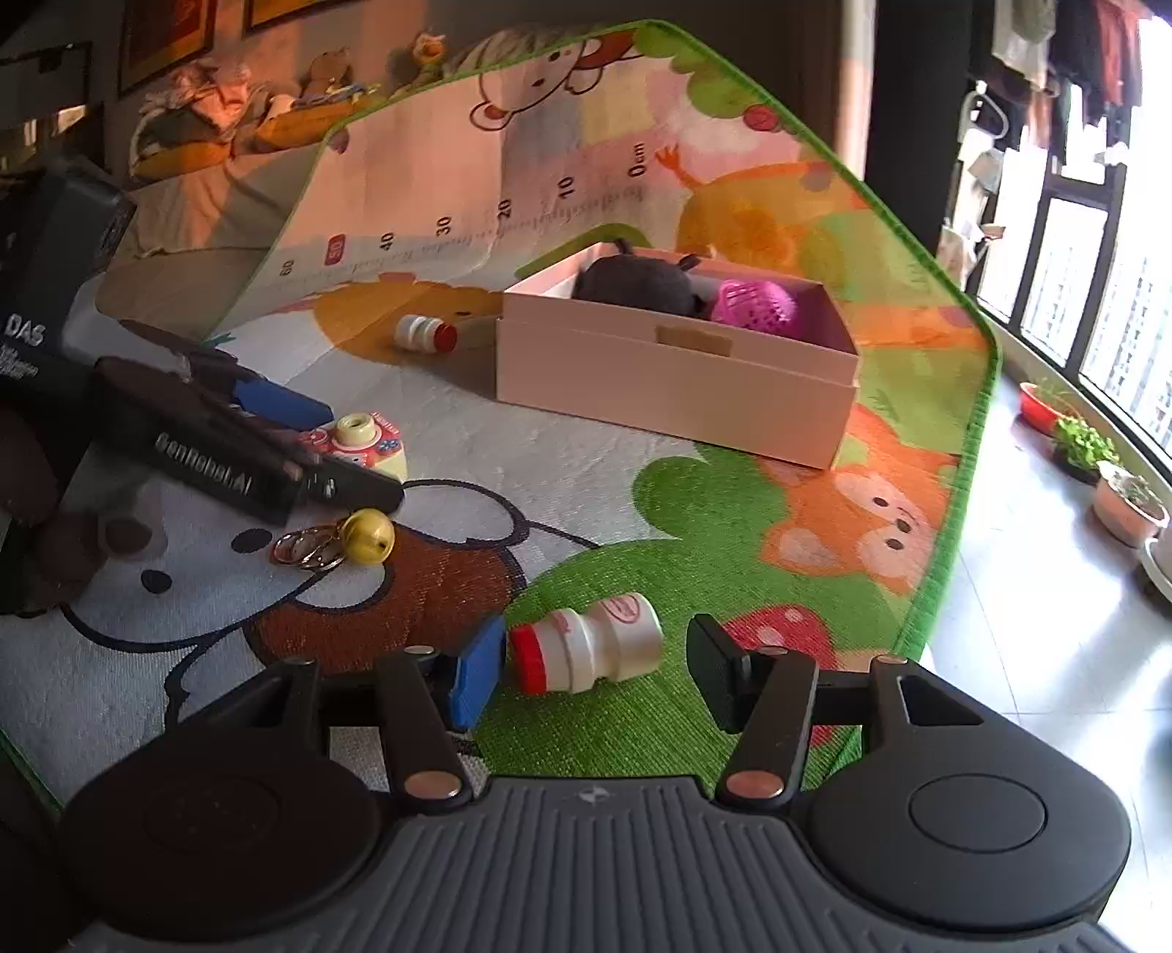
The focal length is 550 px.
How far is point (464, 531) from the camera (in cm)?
21.8
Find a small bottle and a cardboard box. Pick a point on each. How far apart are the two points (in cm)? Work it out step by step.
Small bottle: pixel (568, 649), depth: about 12.9 cm
Cardboard box: pixel (738, 388), depth: about 26.5 cm
Difference across the image: about 12.0 cm
Depth difference = 26.5 - 12.9 = 13.6 cm
Distance = sqrt(difference across the image^2 + depth difference^2) = sqrt(12.0^2 + 13.6^2) = 18.1 cm
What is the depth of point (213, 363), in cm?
20.1
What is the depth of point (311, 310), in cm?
41.6
